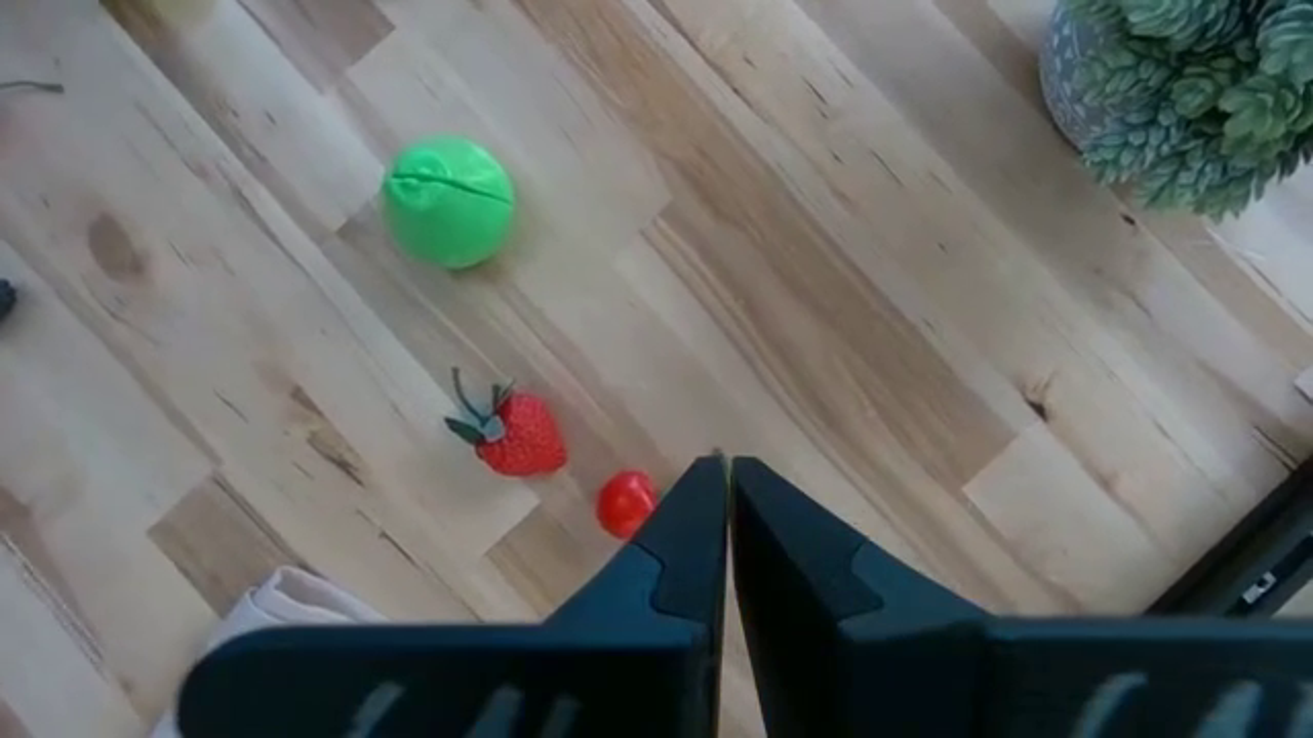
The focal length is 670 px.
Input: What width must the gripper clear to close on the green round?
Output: 46 mm
